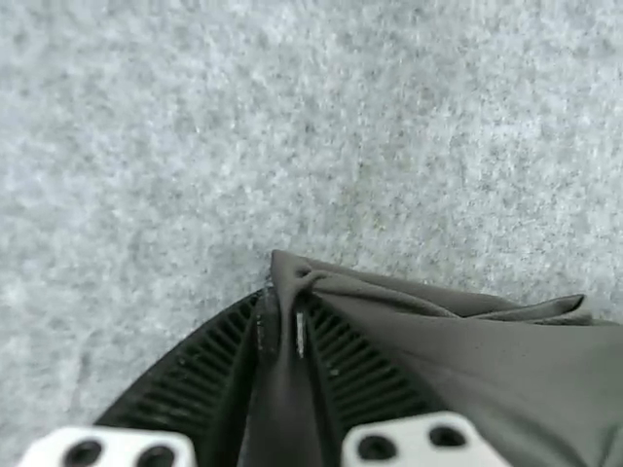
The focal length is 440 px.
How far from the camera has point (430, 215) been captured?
134 millimetres

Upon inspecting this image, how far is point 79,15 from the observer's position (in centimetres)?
10.5

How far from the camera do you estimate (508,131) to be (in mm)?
142

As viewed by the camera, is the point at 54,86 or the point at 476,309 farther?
the point at 476,309

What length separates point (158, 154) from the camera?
0.110 m

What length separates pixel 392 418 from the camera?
8.2 cm

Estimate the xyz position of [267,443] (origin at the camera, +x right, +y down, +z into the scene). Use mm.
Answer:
(-9, 59, 120)

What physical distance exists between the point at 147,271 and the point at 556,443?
14.4 centimetres

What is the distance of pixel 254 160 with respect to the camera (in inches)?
4.60

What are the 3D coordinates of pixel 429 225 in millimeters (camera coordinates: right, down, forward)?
(39, -1, 134)

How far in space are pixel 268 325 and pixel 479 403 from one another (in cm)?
7.5

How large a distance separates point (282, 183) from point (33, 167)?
0.194ft

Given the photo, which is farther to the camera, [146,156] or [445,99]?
[445,99]

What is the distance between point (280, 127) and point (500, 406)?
113mm

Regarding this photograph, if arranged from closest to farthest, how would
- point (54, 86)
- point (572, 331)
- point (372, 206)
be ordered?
1. point (54, 86)
2. point (372, 206)
3. point (572, 331)

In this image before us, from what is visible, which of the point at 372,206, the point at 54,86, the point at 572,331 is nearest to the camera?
the point at 54,86

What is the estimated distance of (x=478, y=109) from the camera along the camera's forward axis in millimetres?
138

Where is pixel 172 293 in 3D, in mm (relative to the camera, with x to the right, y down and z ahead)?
(-32, 17, 113)

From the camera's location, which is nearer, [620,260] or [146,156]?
[146,156]

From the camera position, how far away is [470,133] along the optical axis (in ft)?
0.450

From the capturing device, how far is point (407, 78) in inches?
5.11

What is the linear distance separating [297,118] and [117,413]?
0.081 m

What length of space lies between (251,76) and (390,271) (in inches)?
2.67
